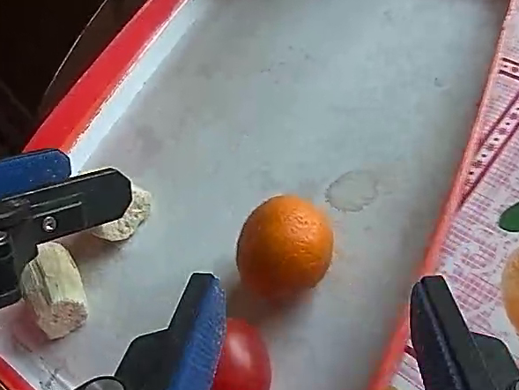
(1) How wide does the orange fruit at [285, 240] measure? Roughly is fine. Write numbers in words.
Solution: three centimetres
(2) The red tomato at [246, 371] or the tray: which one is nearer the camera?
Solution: the red tomato
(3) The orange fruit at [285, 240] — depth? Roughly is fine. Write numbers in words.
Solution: seventeen centimetres
